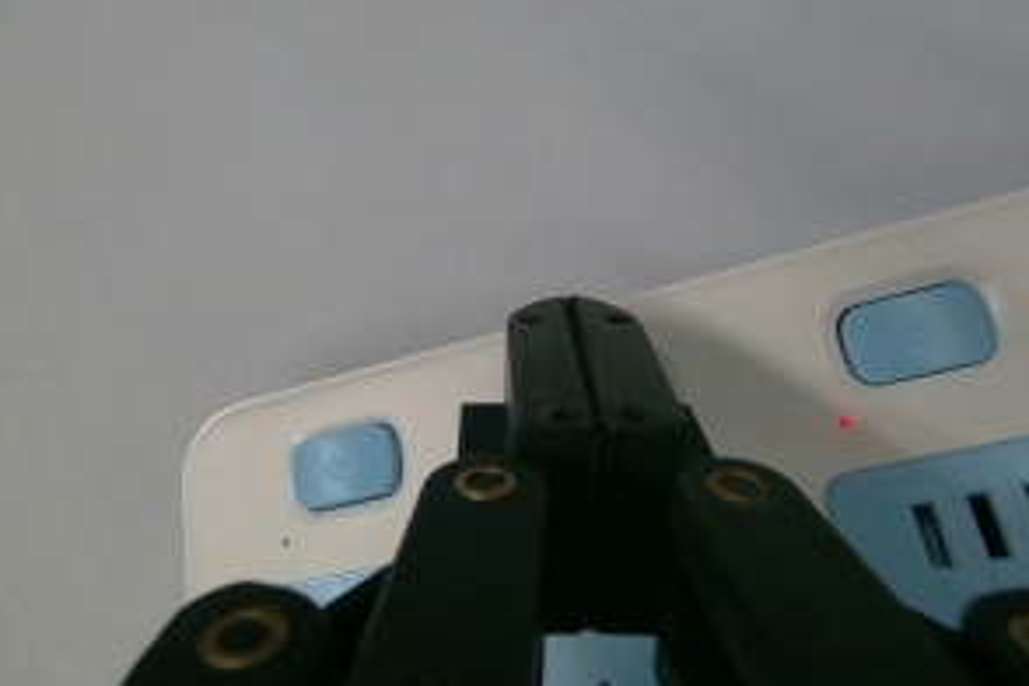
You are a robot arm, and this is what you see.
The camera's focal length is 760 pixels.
The blue button at (915, 334) has a width of 1.1 cm.
The power strip at (1006, 320) appears at a camera distance of 9.3 cm.
